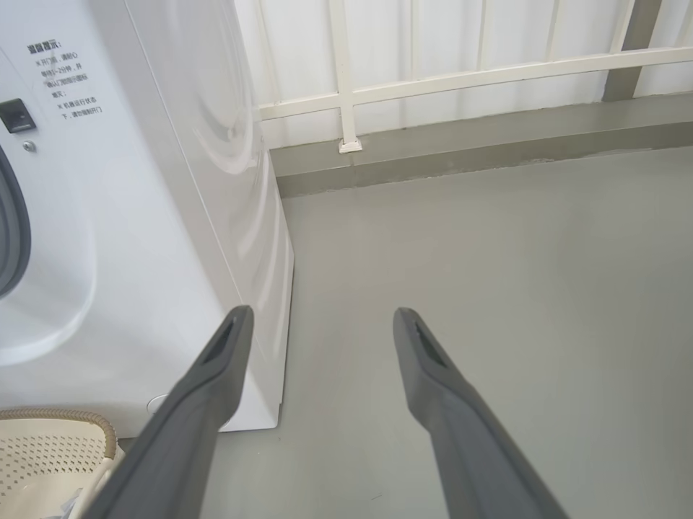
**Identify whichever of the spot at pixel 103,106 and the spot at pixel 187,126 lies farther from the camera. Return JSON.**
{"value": "spot at pixel 187,126"}

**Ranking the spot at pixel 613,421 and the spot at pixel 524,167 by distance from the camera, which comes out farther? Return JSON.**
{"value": "spot at pixel 524,167"}

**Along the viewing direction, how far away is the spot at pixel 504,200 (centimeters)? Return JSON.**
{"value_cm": 87.0}

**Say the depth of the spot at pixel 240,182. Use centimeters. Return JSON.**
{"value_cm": 43.1}

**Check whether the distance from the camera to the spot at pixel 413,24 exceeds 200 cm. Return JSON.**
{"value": false}

